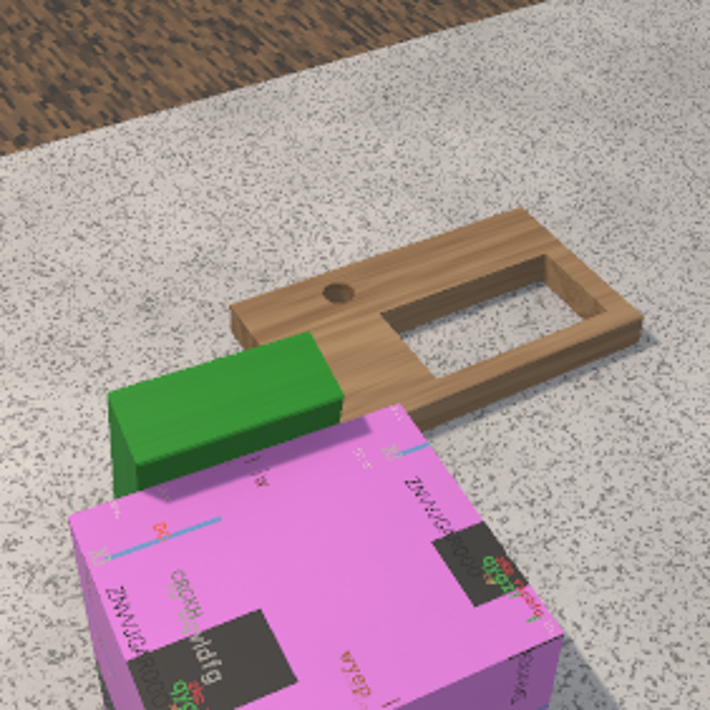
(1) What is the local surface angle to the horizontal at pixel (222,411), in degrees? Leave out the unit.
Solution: 12
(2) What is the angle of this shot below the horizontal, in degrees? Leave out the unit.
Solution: 43
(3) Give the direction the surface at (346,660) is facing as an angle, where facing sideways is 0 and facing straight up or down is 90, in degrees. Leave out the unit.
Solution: 90
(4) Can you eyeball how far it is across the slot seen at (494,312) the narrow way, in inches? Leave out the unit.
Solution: 1.4
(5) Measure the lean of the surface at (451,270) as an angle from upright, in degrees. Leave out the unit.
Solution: 89
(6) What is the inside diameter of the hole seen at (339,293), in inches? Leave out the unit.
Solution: 0.4
